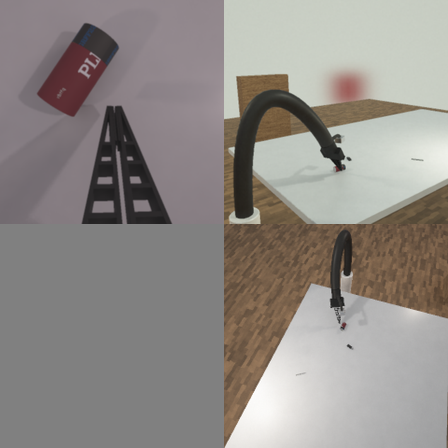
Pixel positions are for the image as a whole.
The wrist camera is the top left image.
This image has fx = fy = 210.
(1) Along the approach axis only, how far from the fingertips to the battery at 78,69 (mm)? Roughly is fine. Leave out the unit.
Solution: 8
(2) how far is the battery at 78,69 off the gripper centerline, left or right (mm)? Roughly is fine.
Solution: left by 19
